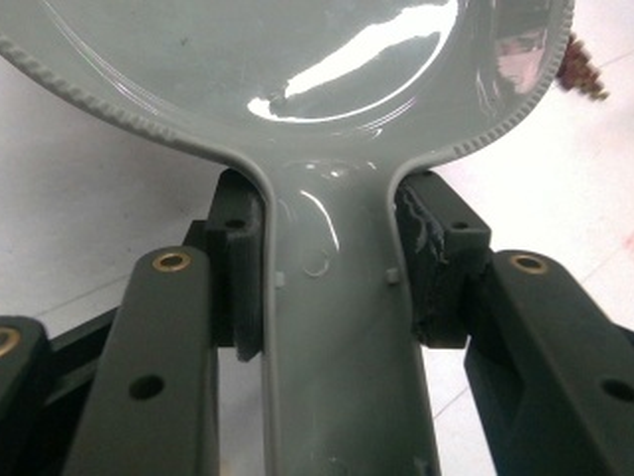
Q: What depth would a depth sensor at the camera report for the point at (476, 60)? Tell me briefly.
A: Around 133 mm.
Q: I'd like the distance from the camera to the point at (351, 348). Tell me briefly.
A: Depth: 88 mm.
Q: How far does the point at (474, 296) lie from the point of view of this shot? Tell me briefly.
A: 84 mm from the camera.
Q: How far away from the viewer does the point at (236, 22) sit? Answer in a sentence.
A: The depth is 119 mm.
